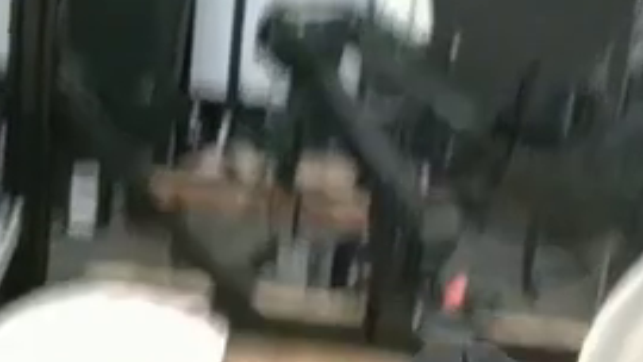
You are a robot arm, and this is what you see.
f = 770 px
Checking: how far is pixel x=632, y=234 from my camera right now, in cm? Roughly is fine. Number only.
63
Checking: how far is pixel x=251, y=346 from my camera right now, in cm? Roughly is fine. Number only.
76
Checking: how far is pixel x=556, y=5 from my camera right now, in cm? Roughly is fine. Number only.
413
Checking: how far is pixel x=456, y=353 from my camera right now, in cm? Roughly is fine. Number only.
10
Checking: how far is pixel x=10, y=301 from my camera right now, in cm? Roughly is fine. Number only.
76
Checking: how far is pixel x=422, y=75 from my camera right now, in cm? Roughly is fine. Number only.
75
